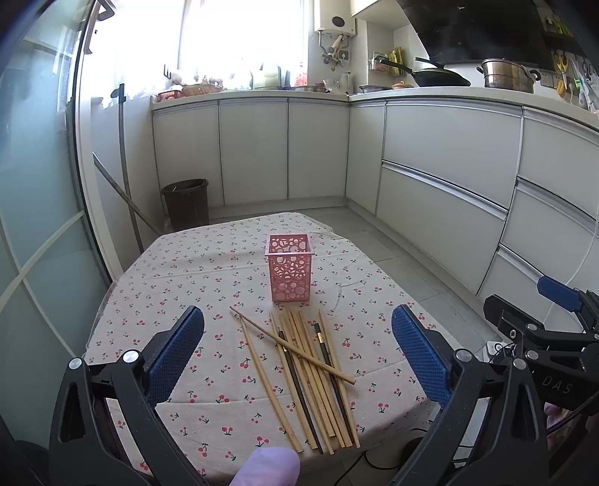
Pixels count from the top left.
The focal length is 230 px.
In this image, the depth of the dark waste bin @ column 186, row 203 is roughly 102.7 cm.
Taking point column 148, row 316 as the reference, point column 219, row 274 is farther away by 13.1 cm.
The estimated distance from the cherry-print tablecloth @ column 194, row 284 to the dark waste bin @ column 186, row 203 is 72.9 cm.
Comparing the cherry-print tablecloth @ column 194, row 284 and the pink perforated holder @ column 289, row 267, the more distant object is the cherry-print tablecloth.
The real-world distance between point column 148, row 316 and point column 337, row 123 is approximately 142.4 cm.
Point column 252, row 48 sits 140.1 cm from the camera.
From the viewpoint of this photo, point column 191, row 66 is 134.3 cm away.
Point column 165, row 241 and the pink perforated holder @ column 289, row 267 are 45.5 cm apart.
